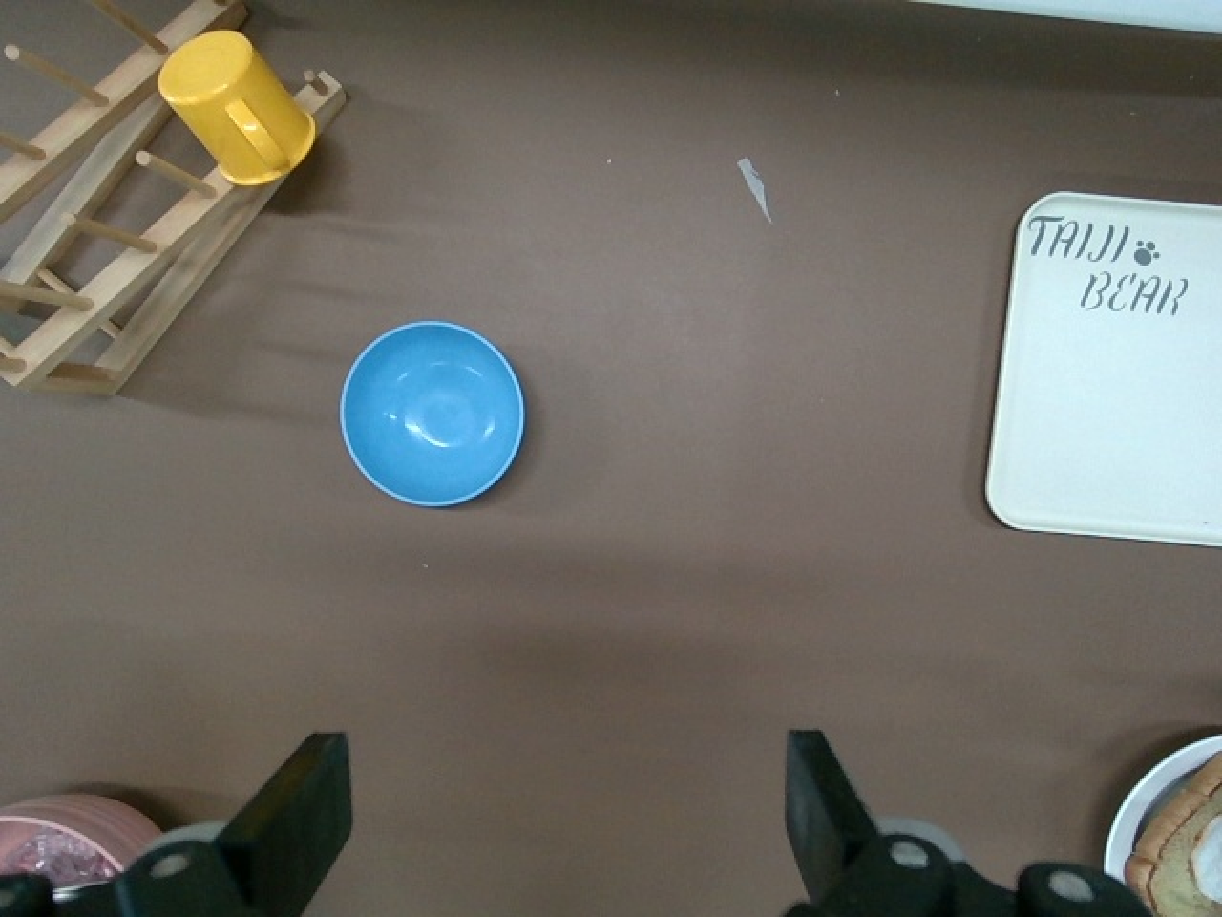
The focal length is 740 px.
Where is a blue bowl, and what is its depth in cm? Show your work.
Position in the image: (430, 405)
Opposite edges: (340, 413), (524, 413)
Size in the image = 524 − 340 = 184 px
Real size ≈ 13.4 cm
Distance from the camera = focal length × real size / size in the image = 740 × 13.4 / 184 = 53.9 cm
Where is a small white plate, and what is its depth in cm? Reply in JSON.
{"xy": [1169, 774], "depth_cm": 58.2}
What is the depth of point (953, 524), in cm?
59.4
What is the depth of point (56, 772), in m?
0.61
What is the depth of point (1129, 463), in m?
0.59
